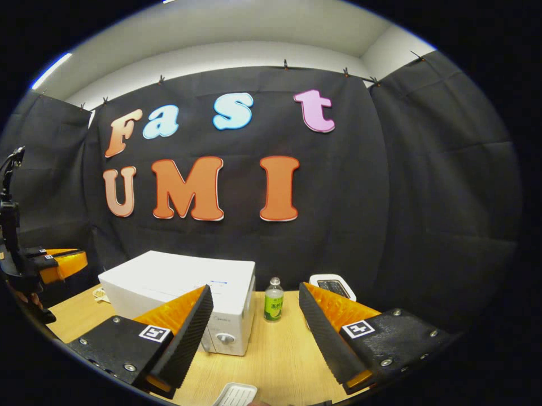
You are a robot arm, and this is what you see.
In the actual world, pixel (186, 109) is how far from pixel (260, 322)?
41.8 in.

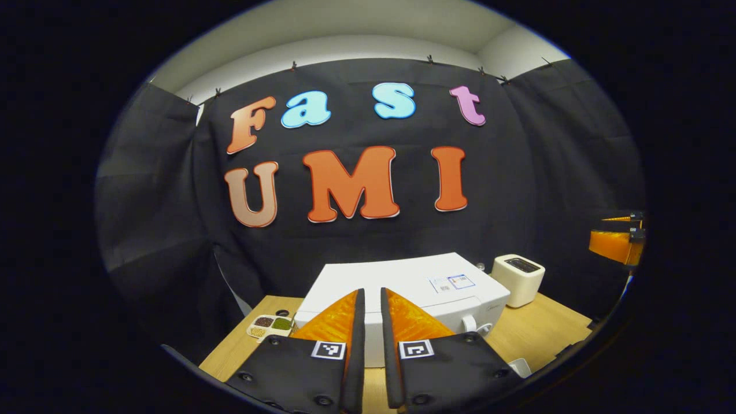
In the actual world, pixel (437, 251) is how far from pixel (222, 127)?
50.1 in.

